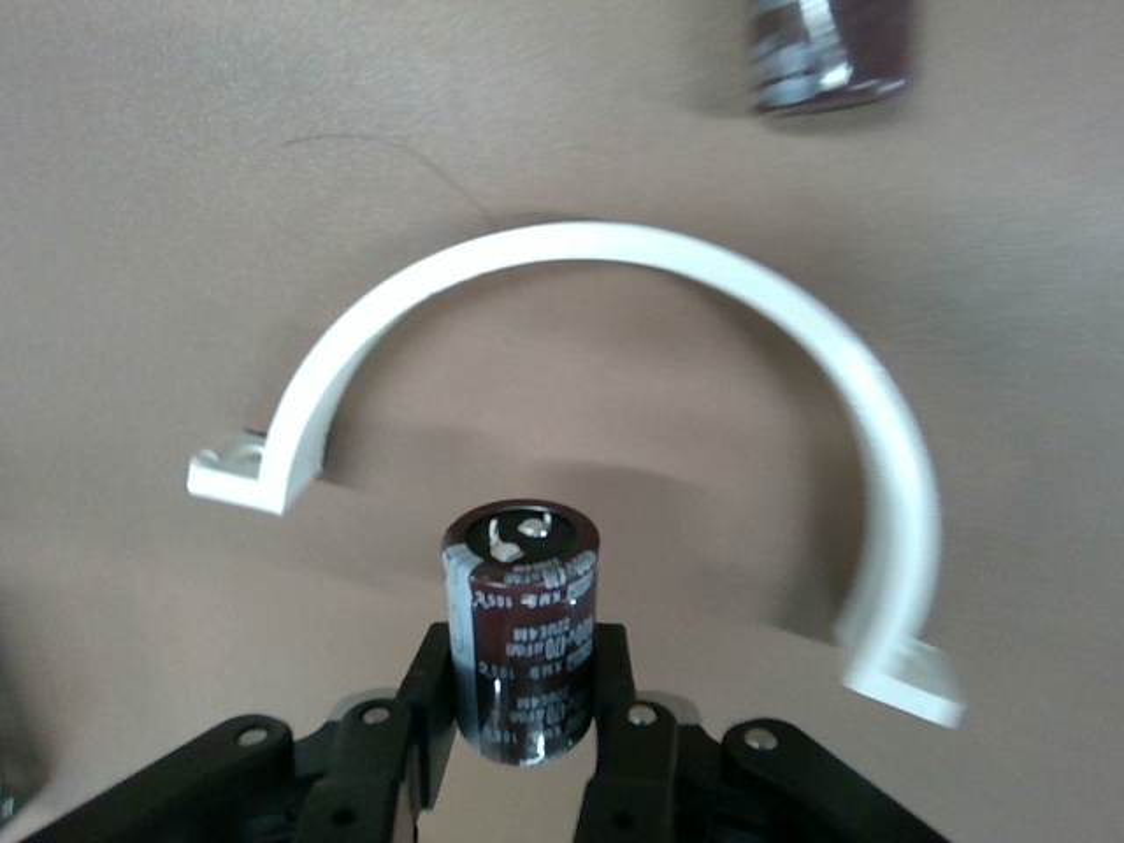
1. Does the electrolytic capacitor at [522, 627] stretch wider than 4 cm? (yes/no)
no
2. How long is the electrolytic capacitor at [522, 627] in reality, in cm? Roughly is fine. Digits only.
5
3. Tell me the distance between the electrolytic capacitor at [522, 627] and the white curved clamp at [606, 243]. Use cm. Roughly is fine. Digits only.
8
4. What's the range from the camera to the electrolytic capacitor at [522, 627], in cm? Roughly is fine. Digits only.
12
